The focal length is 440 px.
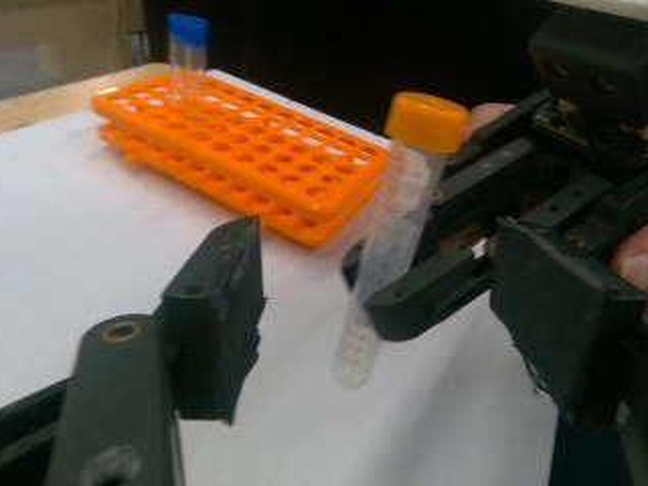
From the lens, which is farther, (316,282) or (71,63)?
(71,63)

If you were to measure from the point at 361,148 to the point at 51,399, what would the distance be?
0.343 meters

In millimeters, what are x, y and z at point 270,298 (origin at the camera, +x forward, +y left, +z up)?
(299, 36, -38)

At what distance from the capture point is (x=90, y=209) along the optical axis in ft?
1.114

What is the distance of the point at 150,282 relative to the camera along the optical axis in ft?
0.960

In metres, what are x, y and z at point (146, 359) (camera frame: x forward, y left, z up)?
(0.066, 0.026, -0.017)

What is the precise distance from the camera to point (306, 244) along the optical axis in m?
0.330

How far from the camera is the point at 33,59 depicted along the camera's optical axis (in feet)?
6.906

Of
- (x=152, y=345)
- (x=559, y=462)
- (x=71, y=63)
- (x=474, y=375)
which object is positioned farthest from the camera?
(x=71, y=63)

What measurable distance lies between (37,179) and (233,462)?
0.929 ft

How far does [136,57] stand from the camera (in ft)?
5.613

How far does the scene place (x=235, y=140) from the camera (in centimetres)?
36.9

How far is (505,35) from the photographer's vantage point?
2.919 feet

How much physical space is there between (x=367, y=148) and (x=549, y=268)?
318 millimetres

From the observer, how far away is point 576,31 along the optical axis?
14.5 cm

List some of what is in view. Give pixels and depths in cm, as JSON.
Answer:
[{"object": "tube", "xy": [391, 233], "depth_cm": 13.9}]

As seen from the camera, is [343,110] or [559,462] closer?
[559,462]

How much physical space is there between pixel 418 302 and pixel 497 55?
3.096ft
